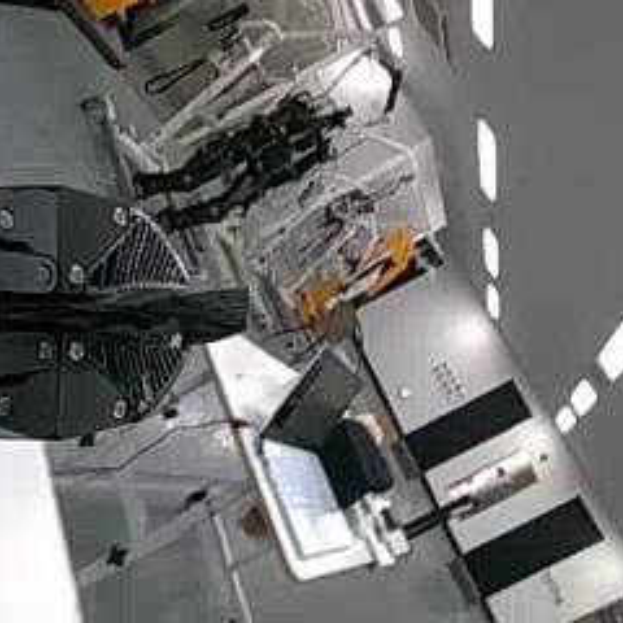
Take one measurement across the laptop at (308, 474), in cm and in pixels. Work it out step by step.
True size ≈ 37.4 cm
Edges: (303, 554), (316, 359)
Apparent size = √((316 - 303)² + (554 - 359)²) = 195 px
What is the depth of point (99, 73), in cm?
395.9
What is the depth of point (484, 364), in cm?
854.4
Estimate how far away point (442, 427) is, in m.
8.461
